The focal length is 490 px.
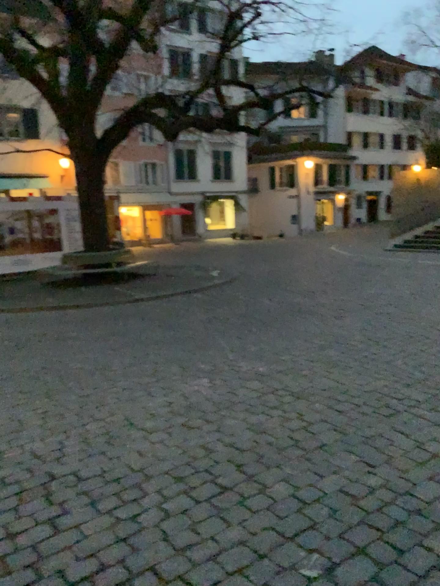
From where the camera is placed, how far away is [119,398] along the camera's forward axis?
3.94 meters

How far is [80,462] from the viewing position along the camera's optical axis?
288cm

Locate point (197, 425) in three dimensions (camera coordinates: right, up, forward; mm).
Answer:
(-148, -939, 3299)

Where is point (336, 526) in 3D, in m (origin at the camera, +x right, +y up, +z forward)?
(0.52, -1.05, 2.15)

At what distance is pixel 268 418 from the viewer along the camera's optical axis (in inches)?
132

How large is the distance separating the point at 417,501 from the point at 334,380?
1782 mm

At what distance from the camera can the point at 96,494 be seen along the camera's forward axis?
2.52m

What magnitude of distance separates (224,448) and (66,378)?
221 cm

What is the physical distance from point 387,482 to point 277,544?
0.74m

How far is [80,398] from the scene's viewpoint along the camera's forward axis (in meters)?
3.99

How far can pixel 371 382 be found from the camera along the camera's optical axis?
3.97 metres

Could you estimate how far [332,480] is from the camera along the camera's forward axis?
2.52 metres

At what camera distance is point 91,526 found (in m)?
2.26

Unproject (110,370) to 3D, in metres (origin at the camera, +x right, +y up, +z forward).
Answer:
(-1.05, -0.82, 4.74)

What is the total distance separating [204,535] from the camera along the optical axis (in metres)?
2.14

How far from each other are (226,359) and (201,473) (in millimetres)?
2296

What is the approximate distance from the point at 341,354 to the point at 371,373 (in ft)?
2.03
